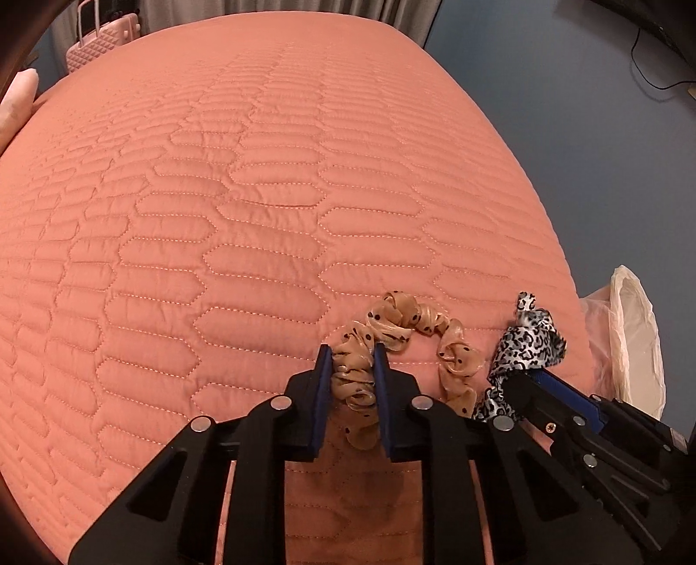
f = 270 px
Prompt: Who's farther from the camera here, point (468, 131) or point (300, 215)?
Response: Point (468, 131).

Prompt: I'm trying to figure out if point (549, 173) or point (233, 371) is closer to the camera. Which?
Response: Point (233, 371).

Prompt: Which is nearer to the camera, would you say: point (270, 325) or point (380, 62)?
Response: Point (270, 325).

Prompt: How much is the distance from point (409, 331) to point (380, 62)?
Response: Roughly 405 millimetres.

